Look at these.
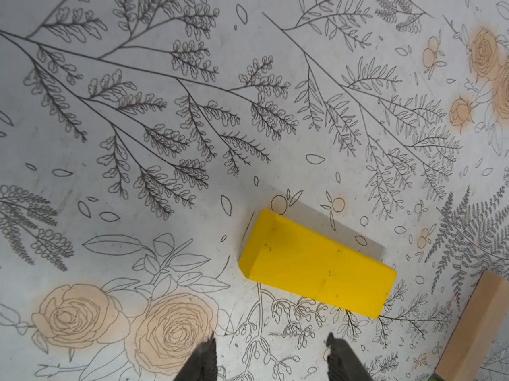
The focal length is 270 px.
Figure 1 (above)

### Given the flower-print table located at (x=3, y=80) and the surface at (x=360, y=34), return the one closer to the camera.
The flower-print table located at (x=3, y=80)

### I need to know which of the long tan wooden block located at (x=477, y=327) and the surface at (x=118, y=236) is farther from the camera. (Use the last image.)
The long tan wooden block located at (x=477, y=327)

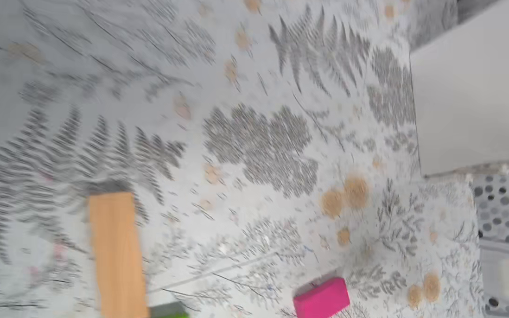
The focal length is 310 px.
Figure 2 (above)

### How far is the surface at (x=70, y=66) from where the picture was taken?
250 mm

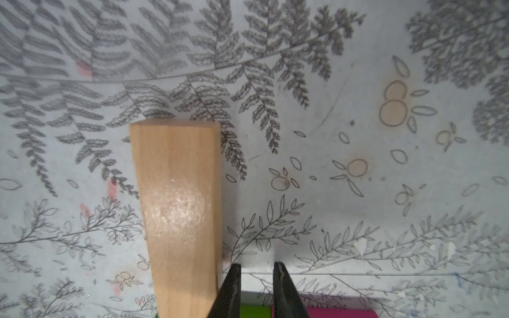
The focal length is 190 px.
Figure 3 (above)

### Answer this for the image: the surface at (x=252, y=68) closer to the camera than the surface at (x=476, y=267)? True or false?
True

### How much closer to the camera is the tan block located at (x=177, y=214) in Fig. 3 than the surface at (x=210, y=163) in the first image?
44 mm

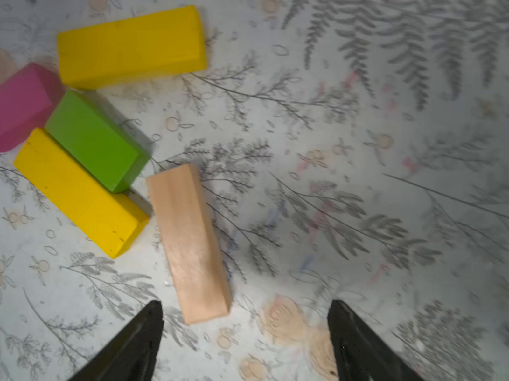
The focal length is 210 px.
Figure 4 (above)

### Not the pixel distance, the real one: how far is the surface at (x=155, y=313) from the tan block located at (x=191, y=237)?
46 mm

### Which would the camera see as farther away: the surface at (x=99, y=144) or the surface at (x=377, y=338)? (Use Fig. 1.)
The surface at (x=377, y=338)

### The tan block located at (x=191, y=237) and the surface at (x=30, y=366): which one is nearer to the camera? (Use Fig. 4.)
The tan block located at (x=191, y=237)

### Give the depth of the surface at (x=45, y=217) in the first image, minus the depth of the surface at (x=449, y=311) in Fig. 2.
-308 mm

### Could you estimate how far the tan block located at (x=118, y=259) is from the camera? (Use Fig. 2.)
224 mm

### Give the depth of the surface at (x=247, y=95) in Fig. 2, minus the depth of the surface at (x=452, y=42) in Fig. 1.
155 mm

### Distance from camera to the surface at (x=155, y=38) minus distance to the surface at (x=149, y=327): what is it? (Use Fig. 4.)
45 mm

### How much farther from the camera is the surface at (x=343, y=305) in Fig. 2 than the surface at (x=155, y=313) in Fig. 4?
222 mm

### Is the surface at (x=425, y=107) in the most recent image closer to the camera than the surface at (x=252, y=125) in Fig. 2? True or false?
True

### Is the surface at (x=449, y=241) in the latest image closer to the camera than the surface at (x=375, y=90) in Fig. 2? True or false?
True

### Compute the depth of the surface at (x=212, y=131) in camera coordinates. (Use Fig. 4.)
141 mm

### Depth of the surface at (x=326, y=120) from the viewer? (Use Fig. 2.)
357 mm

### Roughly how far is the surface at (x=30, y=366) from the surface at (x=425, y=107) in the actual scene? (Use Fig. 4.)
319 mm

